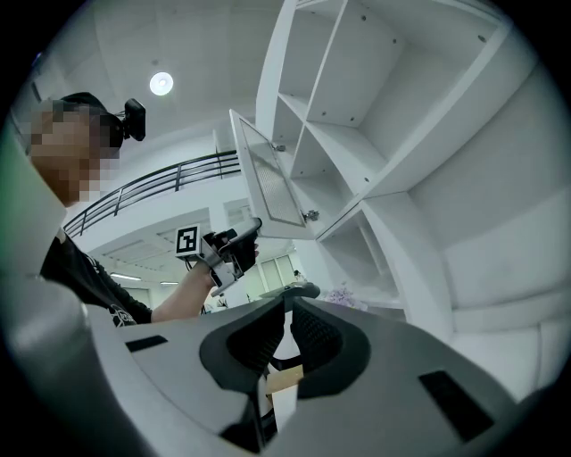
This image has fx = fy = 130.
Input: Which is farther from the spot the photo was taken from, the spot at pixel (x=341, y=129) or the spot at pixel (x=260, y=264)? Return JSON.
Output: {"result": "spot at pixel (x=260, y=264)"}
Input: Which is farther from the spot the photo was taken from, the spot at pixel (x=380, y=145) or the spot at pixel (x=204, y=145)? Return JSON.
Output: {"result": "spot at pixel (x=204, y=145)"}
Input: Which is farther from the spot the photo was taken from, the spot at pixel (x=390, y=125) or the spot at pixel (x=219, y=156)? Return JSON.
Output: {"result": "spot at pixel (x=219, y=156)"}
